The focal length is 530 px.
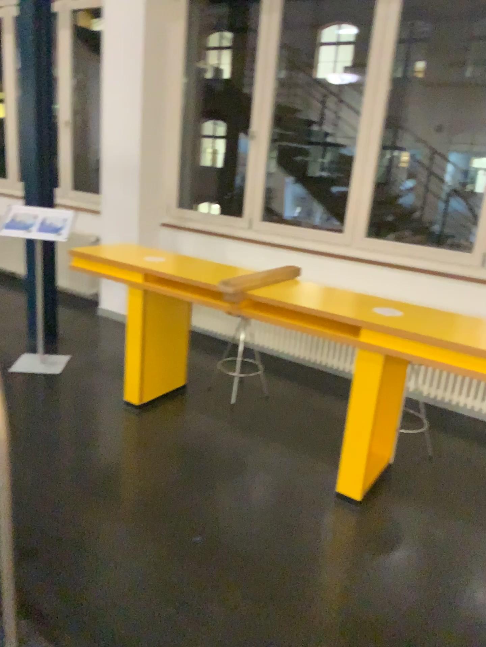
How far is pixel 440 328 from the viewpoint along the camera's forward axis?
7.40ft

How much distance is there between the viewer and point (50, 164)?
384 centimetres

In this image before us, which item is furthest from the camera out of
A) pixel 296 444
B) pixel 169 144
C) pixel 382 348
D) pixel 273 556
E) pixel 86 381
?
pixel 169 144

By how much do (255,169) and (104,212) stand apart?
1429 mm

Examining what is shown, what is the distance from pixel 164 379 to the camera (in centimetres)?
333

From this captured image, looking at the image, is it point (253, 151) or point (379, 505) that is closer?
point (379, 505)

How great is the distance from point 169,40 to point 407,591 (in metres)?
4.22

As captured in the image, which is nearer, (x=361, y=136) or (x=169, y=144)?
(x=361, y=136)

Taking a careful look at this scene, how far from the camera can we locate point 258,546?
84.4 inches

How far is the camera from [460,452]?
3062mm

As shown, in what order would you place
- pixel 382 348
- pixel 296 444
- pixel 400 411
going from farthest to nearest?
1. pixel 400 411
2. pixel 296 444
3. pixel 382 348

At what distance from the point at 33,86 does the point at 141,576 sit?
10.7ft

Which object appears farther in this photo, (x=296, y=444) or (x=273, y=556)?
(x=296, y=444)

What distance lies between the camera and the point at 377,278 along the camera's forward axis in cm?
375

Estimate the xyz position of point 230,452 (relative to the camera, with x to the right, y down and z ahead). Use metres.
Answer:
(-0.06, 0.72, 2.82)

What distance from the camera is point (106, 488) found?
242 centimetres

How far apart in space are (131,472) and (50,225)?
5.49ft

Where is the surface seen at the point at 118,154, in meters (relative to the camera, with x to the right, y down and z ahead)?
(-1.04, -1.37, 4.46)

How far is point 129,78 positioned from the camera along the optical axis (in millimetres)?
4273

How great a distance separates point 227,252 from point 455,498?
2597mm

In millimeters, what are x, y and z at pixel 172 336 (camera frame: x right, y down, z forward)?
(-437, 124, 3312)

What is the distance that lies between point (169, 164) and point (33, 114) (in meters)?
1.22

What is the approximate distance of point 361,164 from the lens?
3.70m
